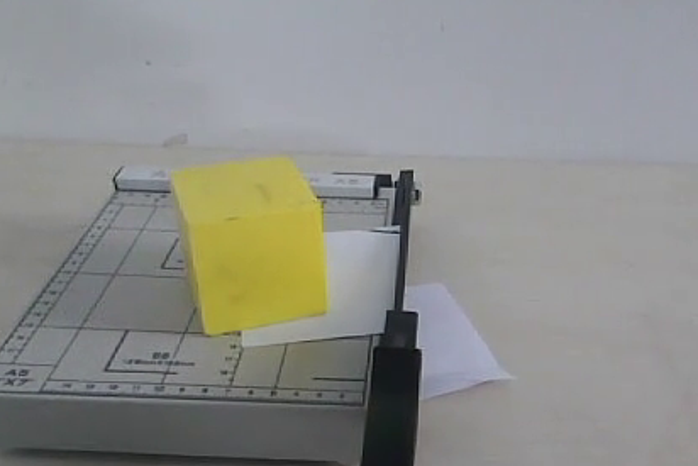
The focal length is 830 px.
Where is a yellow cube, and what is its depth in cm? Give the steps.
Pixel: (253, 241)
Edges: (240, 162), (268, 324)
Size in pixels = √((268 − 240)² + (324 − 162)²) = 164 px
True size ≈ 8.2 cm
Depth = focal length × true size / size in pixels = 830 × 8.2 / 164 = 41.5 cm
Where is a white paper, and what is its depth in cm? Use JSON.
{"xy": [459, 360], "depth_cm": 45.4}
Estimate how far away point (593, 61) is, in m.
0.621
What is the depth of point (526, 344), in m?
0.467
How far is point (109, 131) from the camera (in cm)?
67.8
